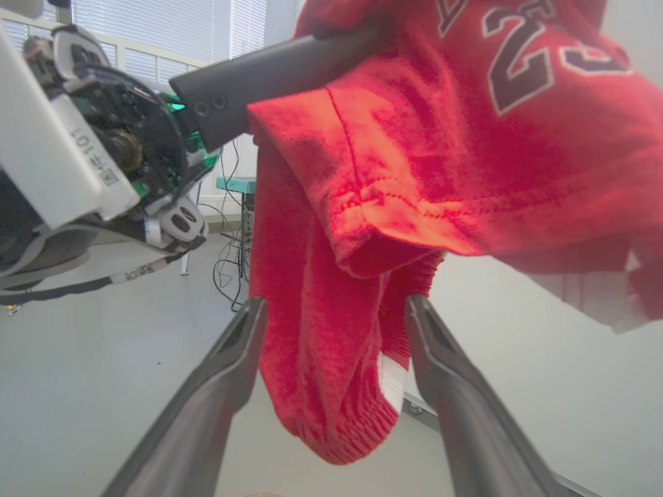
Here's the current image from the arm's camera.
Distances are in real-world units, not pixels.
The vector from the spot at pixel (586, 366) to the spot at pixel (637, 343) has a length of 9 cm.
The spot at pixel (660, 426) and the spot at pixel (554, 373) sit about 17 cm from each other.
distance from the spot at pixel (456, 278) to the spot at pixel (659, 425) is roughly 42 cm
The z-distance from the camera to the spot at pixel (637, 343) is 54 cm.
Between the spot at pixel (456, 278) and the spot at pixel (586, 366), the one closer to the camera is the spot at pixel (586, 366).
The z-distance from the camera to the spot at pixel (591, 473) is 59 cm.
